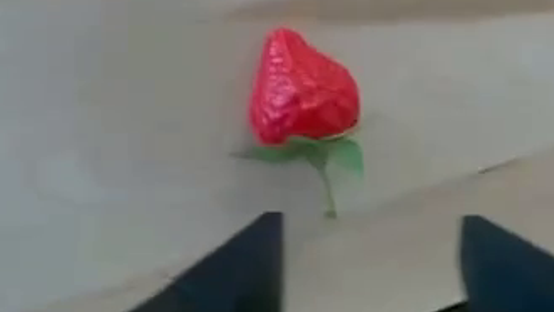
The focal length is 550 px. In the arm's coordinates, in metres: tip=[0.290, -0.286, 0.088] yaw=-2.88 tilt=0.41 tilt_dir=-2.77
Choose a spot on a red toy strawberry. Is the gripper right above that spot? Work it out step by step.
Red toy strawberry: at (303, 90)
Spot straight below the gripper: (263, 143)
Gap right in the picture ≈ 0.005 m
Gap up in the picture ≈ 0.020 m
Picture right, in the arm's axes = (cos(yaw), sin(yaw)) = (cos(-2.88), sin(-2.88)) = (-0.966, -0.259)
Picture up, in the arm's axes = (-sin(yaw), cos(yaw)) = (0.259, -0.966)
Move = gap right * picture right + gap up * picture up = 0.005 * (-0.966, -0.259) + 0.020 * (0.259, -0.966) = (0.000, -0.021) m
Goal = tip + move = (0.290, -0.286) + (0.000, -0.021) = (0.290, -0.307) m
Length of the move = sqrt(0.000^2 + (-0.021)^2) = 0.021 m
Lined up (within 0.02 m)? 0.021 >= 0.02, so no
